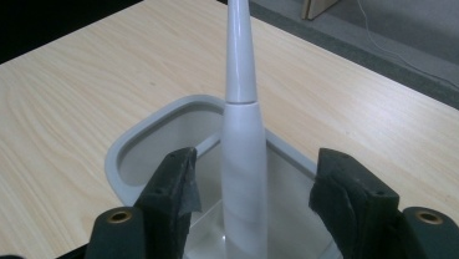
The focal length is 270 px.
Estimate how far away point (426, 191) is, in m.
0.25
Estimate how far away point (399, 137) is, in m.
0.28
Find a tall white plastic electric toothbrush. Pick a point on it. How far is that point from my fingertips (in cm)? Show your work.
Where the fingertips would meet: pixel (252, 165), depth ≈ 11.2 cm
Tall white plastic electric toothbrush: pixel (243, 140), depth ≈ 12.7 cm
Forward = object depth - fingertip depth = 12.7 - 11.2 = 1.5 cm
Right of the fingertips ≈ -0.3 cm
Down from the fingertips ≈ -1.1 cm
Total distance = √(forward² + right² + down²) = √(1.5² + (-0.3)² + (-1.1)²) = 1.9 cm
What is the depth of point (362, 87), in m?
0.33
